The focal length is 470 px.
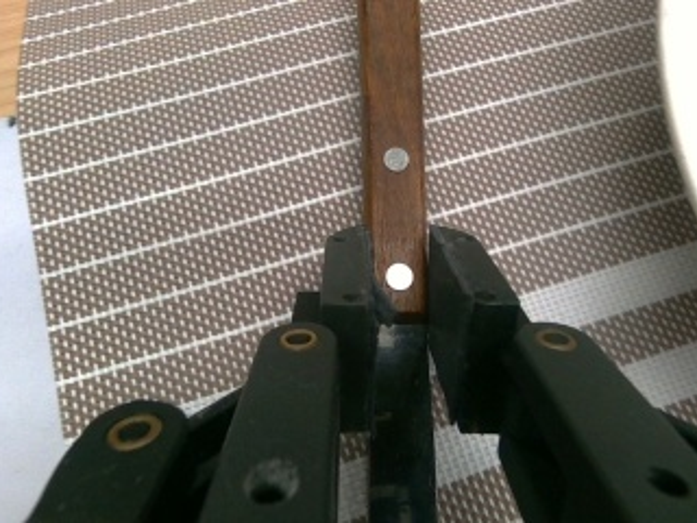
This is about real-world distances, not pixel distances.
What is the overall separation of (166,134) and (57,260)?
0.041 meters

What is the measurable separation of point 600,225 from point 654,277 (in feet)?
0.058

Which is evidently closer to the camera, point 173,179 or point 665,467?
point 665,467

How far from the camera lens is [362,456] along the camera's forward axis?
0.089 m

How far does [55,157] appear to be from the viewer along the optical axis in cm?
12.0

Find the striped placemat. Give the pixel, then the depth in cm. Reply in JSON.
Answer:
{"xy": [192, 197], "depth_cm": 11.8}

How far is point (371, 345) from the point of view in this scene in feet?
0.255

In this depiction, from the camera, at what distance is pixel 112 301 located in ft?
0.363

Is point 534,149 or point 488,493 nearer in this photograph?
point 488,493

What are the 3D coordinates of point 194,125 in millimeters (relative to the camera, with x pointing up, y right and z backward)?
(36, -40, -123)

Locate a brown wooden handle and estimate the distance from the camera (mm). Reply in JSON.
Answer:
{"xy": [393, 131], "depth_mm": 101}

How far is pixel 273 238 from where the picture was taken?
115 mm

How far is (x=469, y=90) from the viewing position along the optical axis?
0.417 feet

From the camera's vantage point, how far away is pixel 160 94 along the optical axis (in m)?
0.125

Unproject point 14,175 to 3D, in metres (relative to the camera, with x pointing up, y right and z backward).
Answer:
(0.022, -0.085, -0.118)

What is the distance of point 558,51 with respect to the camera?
13.1cm

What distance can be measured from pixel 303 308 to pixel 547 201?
71mm

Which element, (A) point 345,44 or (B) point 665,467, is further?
(A) point 345,44

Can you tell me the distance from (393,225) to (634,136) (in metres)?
0.076
